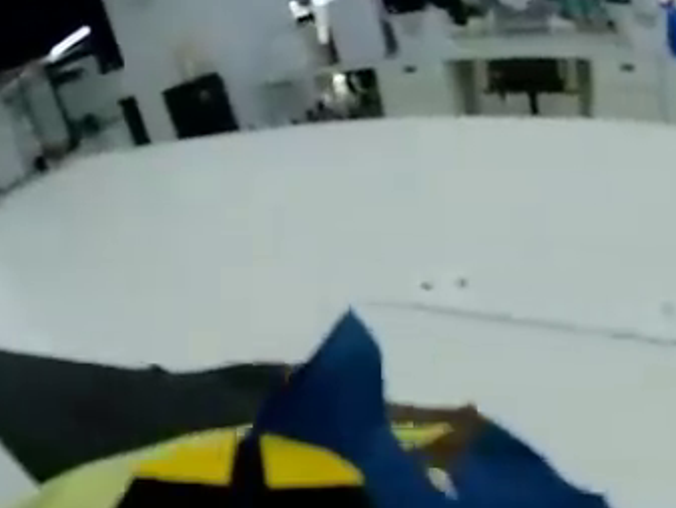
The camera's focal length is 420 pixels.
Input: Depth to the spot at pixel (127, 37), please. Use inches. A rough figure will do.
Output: 99 inches.
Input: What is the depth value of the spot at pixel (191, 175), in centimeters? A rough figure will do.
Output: 88 centimeters.
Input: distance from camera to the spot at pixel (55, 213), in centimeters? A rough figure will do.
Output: 87 centimeters.
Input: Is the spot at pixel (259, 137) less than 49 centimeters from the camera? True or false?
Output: False.
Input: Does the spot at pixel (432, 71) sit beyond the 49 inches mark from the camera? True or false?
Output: True.
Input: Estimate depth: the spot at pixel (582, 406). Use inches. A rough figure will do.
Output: 9 inches.
